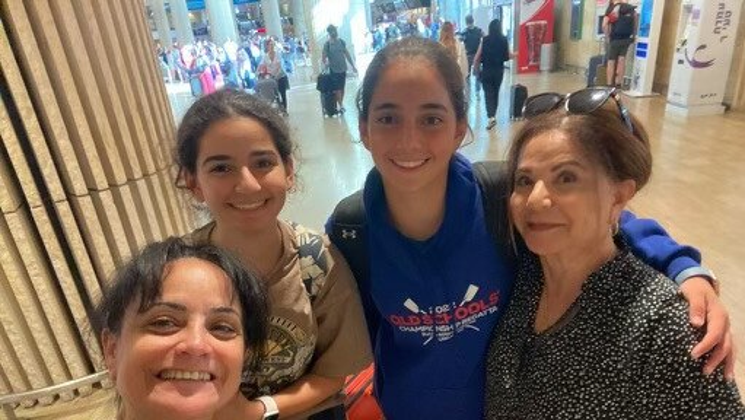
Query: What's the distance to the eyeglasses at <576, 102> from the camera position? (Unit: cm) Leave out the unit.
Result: 89.5
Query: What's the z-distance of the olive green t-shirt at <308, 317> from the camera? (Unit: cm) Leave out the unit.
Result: 95.7
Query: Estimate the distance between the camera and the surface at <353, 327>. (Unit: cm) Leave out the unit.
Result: 99.6
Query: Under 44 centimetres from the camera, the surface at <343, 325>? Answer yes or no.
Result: No.
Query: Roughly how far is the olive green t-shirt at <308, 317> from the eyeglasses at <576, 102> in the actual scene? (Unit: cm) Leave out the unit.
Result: 52.2
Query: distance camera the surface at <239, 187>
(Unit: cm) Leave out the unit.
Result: 92.3
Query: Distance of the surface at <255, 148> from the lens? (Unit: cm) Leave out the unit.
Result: 95.3
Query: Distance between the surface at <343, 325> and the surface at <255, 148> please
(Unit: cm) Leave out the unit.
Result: 31.9
